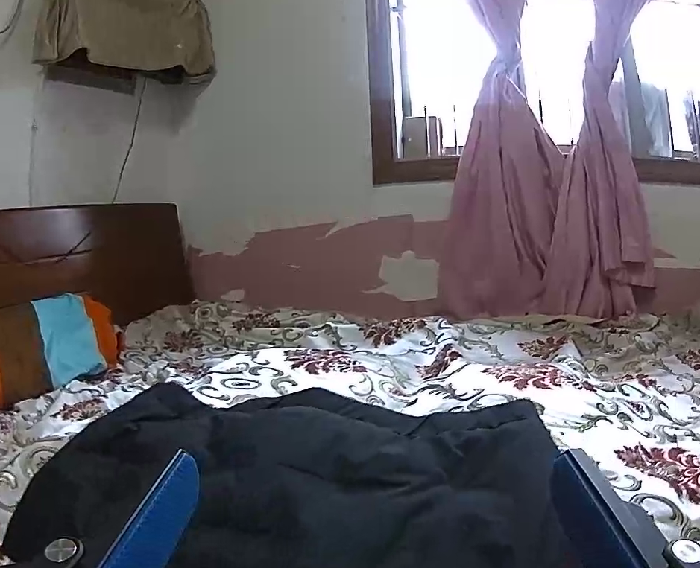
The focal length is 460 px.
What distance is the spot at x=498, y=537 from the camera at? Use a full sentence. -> From the viewpoint of this photo, the spot at x=498, y=537 is 25 cm away.
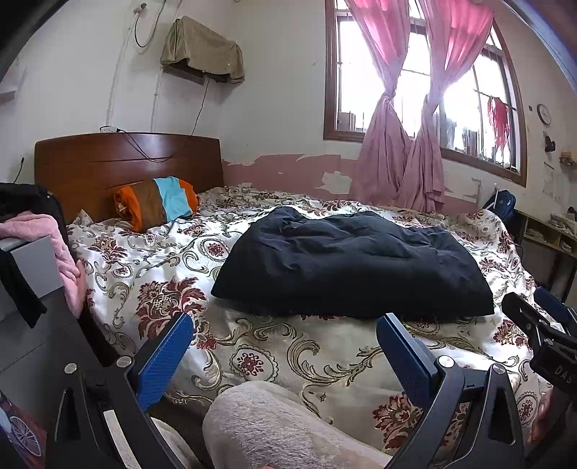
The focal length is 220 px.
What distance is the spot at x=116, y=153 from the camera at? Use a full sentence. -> From the viewpoint of this photo, the spot at x=116, y=153 is 83 cm away.
